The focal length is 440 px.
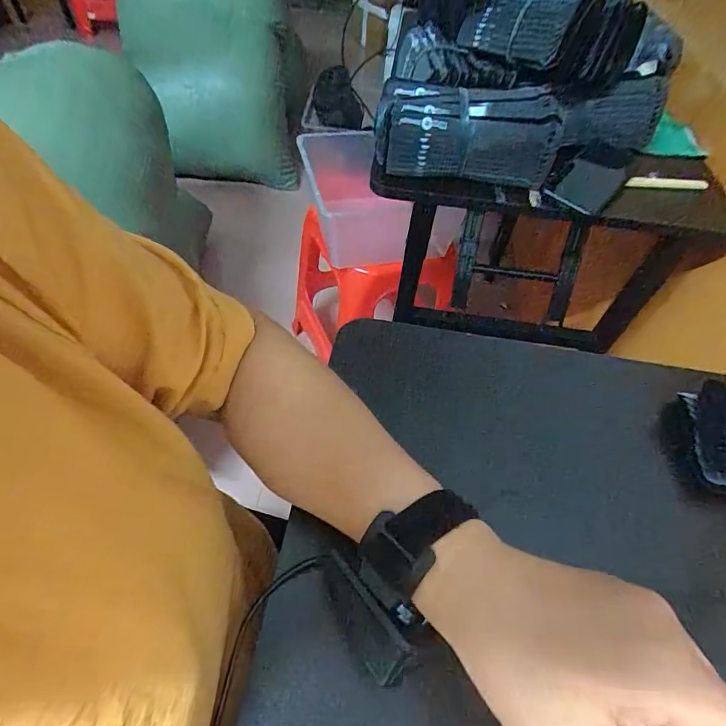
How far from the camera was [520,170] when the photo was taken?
1.789ft

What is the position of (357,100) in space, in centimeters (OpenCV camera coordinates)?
(-1.5, -70.1, 117.3)

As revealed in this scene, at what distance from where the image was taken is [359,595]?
24.5 centimetres

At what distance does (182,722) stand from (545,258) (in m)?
0.660

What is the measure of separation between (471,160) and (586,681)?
536 millimetres

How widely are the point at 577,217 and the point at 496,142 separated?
14.6 centimetres

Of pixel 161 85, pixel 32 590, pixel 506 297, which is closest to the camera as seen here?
pixel 32 590

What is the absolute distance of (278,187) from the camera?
1666 millimetres

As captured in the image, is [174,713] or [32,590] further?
[174,713]

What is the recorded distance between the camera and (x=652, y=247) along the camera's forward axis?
59.9 centimetres

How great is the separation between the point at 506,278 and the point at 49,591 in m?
0.695

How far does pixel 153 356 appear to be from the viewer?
22.4 cm

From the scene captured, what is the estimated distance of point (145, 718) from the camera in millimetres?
182

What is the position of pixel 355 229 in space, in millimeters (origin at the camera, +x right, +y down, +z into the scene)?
(-21, -354, 1169)

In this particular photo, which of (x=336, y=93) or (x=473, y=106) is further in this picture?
(x=336, y=93)

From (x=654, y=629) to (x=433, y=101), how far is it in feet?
1.756

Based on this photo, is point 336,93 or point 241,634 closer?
point 241,634

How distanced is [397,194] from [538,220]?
193 mm

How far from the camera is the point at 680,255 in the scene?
60.2cm

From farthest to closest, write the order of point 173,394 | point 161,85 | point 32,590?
point 161,85
point 173,394
point 32,590

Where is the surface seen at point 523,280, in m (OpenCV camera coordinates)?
(0.259, -0.134, 0.711)

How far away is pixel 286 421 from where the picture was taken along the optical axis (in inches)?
11.36

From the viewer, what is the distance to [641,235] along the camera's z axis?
584mm
